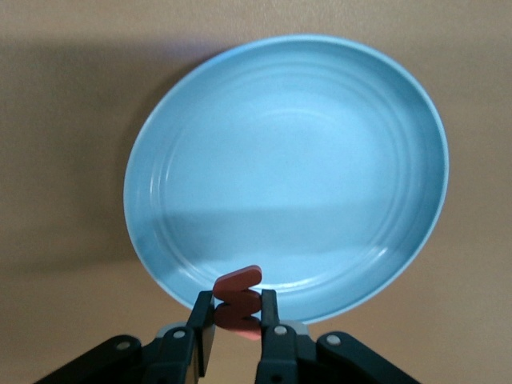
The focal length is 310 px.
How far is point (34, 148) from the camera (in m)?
0.18
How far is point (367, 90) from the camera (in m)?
0.17
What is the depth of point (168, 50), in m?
0.16
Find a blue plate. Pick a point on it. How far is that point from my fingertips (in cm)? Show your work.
Where the fingertips would meet: at (237, 306), depth ≈ 16.4 cm
Blue plate: at (288, 160), depth ≈ 19.5 cm
Forward = object depth − fingertip depth = 19.5 − 16.4 = 3.1 cm
Right of the fingertips ≈ 3.0 cm
Down from the fingertips ≈ -8.0 cm
Distance = √(forward² + right² + down²) = √(3.1² + 3.0² + (-8.0)²) = 9.1 cm
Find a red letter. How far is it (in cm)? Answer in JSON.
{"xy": [238, 290], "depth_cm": 14.9}
